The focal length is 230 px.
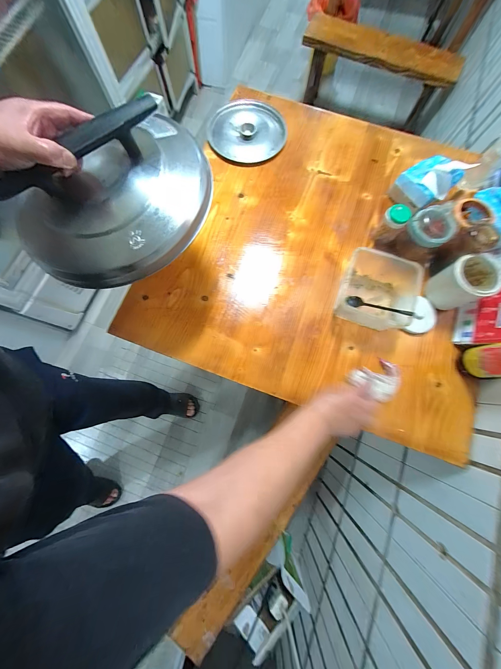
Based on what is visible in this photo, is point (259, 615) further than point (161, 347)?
Yes

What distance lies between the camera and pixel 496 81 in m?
0.845

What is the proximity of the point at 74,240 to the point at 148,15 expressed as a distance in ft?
4.926

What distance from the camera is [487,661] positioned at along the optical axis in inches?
12.89

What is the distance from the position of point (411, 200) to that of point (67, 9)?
1193 millimetres

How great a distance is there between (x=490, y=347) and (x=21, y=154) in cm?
77.1

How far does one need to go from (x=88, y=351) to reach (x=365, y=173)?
132.4 cm

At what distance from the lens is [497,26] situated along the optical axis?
3.151ft

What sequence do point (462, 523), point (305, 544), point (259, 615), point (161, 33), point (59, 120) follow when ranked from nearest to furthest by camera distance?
point (59, 120)
point (462, 523)
point (259, 615)
point (305, 544)
point (161, 33)

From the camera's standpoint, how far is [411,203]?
55.0 centimetres

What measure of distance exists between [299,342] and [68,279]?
0.421 meters

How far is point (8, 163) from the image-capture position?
26.8 centimetres

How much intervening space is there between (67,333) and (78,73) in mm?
1035

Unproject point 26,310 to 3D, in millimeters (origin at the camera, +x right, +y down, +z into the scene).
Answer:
(-870, -93, 887)

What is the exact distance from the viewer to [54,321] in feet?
3.384

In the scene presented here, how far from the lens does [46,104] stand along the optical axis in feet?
0.888

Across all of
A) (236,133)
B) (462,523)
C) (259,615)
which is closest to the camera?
(462,523)

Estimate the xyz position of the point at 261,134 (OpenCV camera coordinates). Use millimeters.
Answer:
(30, -540, 618)

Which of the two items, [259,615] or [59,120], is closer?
[59,120]

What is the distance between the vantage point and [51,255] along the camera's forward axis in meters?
0.329

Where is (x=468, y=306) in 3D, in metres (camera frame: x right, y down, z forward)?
(0.479, -0.061, 0.502)

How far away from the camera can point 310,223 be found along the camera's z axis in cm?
56.8

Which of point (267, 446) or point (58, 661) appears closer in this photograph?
point (58, 661)
